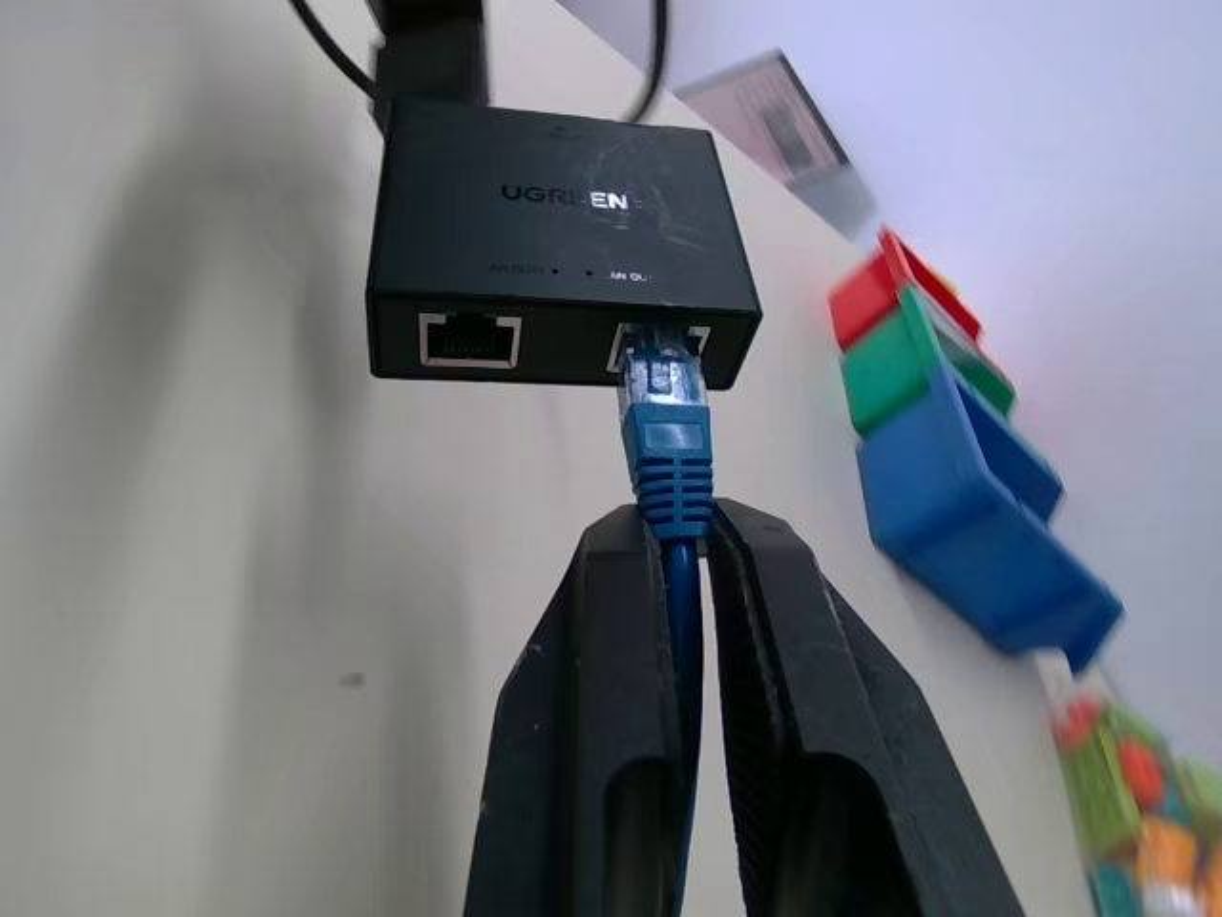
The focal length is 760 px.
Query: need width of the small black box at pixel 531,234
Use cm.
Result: Approx. 6.2 centimetres.
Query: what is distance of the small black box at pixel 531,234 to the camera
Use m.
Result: Approx. 0.124 metres.
